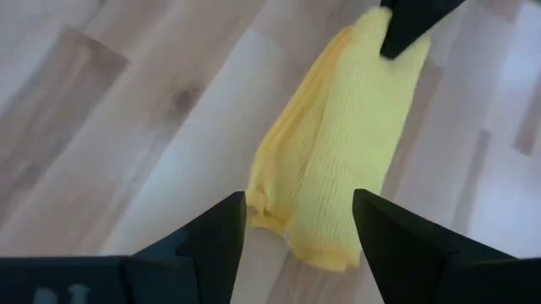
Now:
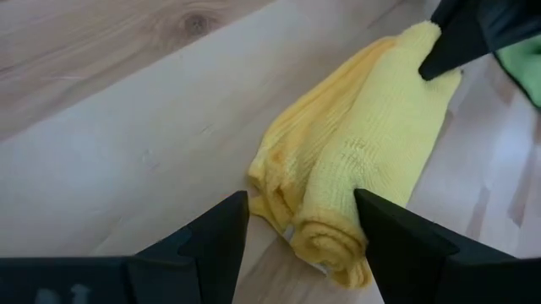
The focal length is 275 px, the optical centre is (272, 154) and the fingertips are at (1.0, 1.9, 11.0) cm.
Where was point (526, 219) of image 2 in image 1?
[536, 145]
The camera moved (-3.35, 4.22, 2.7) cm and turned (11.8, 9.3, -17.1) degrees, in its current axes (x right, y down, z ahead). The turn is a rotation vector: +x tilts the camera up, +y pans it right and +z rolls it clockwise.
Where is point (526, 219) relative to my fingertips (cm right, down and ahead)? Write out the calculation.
Same point in image 1: (536, 145)
Lens distortion: small
With the camera's turn undone = (536, 145) rotated by (-11.8, -9.3, 17.1) degrees = (454, 265)
Parallax in x = 454 - 526 = -72 px
Pixels from centre = 454 - 272 = 182 px
Depth = (focal length * move right - pixels from centre * move ahead) / parallax = (275 * (-3.35) - 182 * 2.7) / (-72) = (-921.25 - 491.4) / (-72) = -1412.65 / (-72) = 19.6 cm
Right of the camera ~ 18.3 cm
Down from the camera ~ 4.6 cm
From the fingertips = (right, down, depth) - fingertips = (18.3, 4.6, 19.6) - (1.0, 1.9, 11.0) = (17.3, 2.7, 8.6) cm
Between the fingers? no
